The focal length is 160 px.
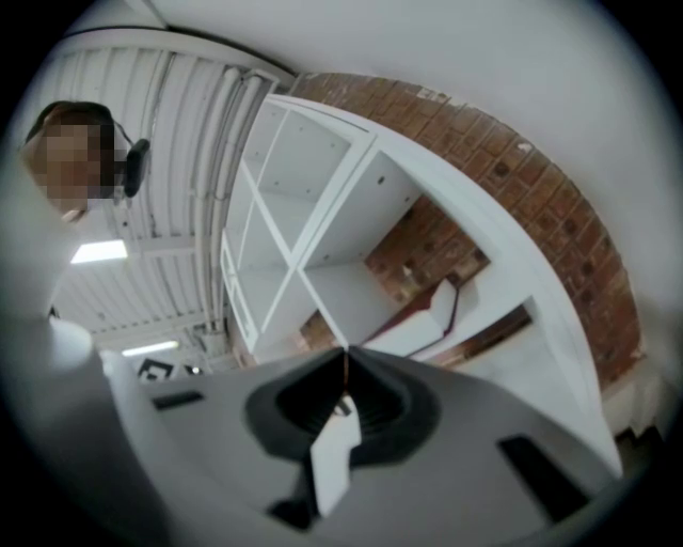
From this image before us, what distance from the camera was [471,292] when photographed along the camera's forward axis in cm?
23.0

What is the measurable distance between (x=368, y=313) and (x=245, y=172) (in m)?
0.661

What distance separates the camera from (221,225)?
4.398ft

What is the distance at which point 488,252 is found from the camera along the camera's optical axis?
23.3 centimetres

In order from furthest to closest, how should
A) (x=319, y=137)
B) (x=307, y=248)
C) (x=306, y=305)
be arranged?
(x=306, y=305) > (x=319, y=137) > (x=307, y=248)

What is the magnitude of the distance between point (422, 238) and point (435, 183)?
12.84 inches

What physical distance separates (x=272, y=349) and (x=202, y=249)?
139.1cm

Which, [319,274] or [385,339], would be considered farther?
[319,274]

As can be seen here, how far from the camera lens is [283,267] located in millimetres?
832

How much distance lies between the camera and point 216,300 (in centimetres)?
220.2

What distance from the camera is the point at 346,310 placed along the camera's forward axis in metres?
0.313

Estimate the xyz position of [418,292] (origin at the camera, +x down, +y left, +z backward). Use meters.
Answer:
(0.064, -0.231, -0.469)

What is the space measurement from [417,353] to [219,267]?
2.228 m

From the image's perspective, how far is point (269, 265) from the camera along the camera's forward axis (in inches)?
30.21

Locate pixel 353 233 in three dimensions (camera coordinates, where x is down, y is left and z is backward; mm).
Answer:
(-78, -19, -322)

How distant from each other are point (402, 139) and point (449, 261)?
357 millimetres

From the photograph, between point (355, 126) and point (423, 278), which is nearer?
point (355, 126)

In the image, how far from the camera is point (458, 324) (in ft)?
0.513

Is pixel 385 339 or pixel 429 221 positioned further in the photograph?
pixel 429 221

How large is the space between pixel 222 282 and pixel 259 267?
5.654 feet

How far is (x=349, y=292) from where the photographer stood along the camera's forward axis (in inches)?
13.96

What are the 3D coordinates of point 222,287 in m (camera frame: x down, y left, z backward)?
(0.235, 1.752, -1.973)

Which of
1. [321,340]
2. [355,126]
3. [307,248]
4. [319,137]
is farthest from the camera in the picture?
[321,340]
